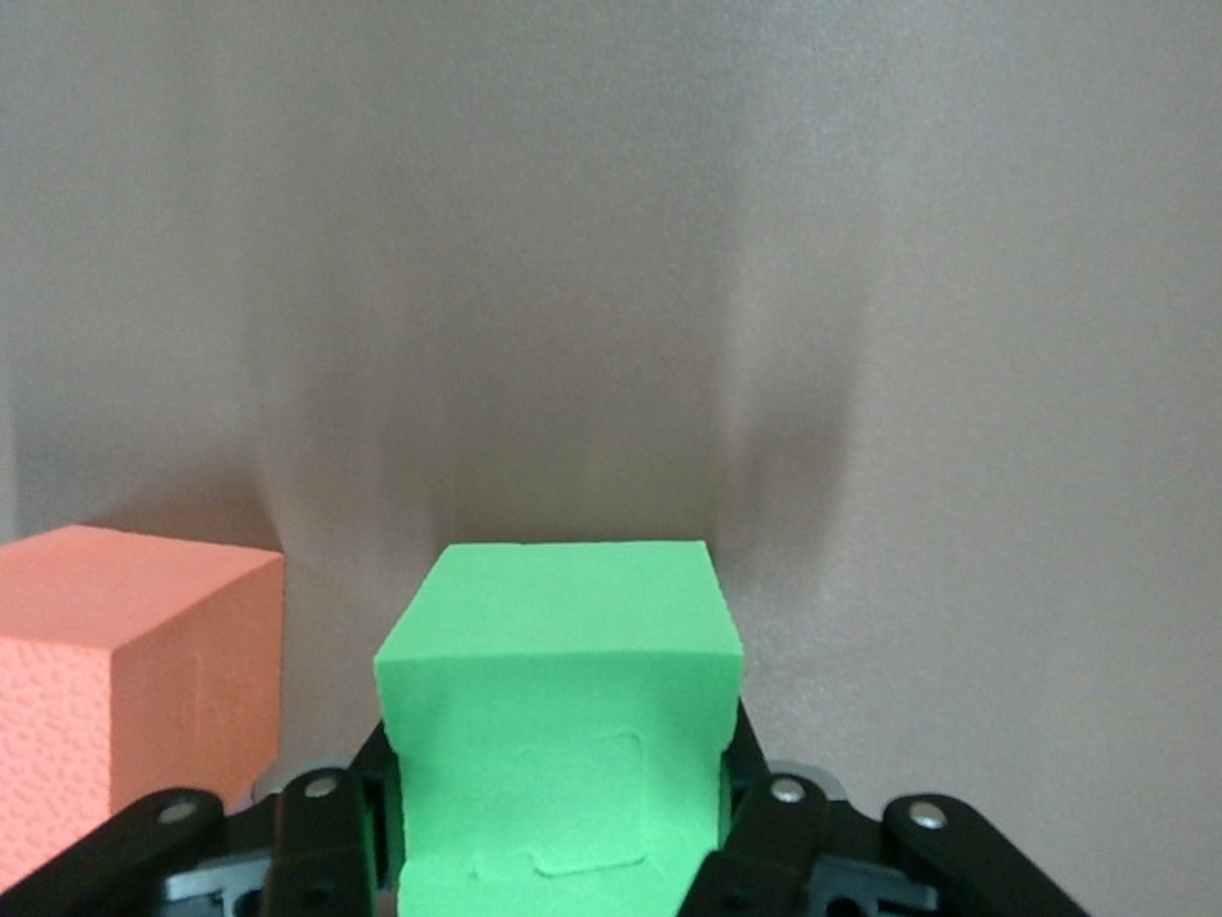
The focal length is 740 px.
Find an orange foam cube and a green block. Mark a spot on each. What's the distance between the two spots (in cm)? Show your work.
Orange foam cube: at (138, 639), depth ≈ 13.8 cm
Green block: at (562, 679), depth ≈ 12.1 cm
Difference in the image plane ≈ 8.1 cm
Depth difference = 13.8 − 12.1 = 1.7 cm
Distance = √(difference in the image plane² + depth difference²) = √(8.1² + 1.7²) = 8.3 cm
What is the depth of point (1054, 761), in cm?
18.3
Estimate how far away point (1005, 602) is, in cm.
17.8
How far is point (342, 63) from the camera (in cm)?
16.9
